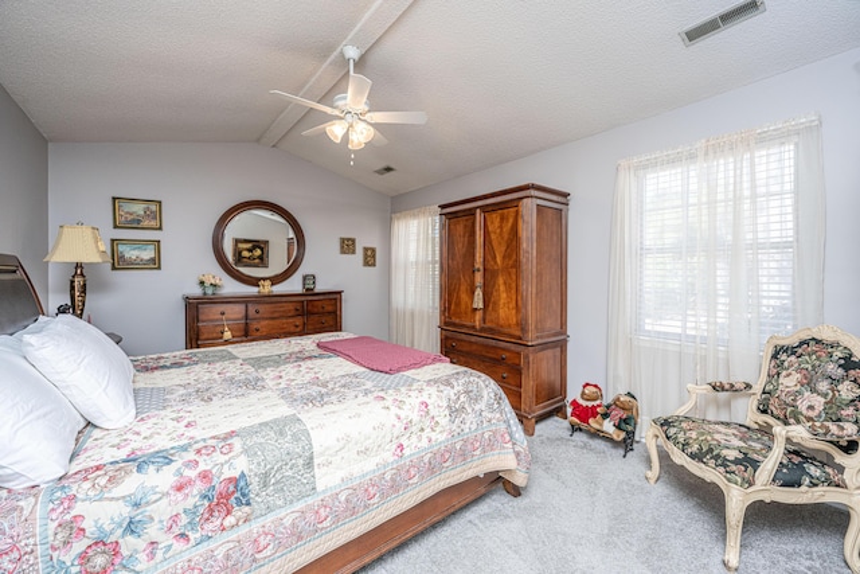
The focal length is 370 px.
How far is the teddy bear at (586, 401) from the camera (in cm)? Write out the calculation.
Edges: (586, 382), (586, 425)
Actual size ~ 34.7 cm
Size in pixels = 425 - 382 = 43 px
Distance = focal length * actual size / size in pixels = 370 * 34.7 / 43 = 298.6 cm
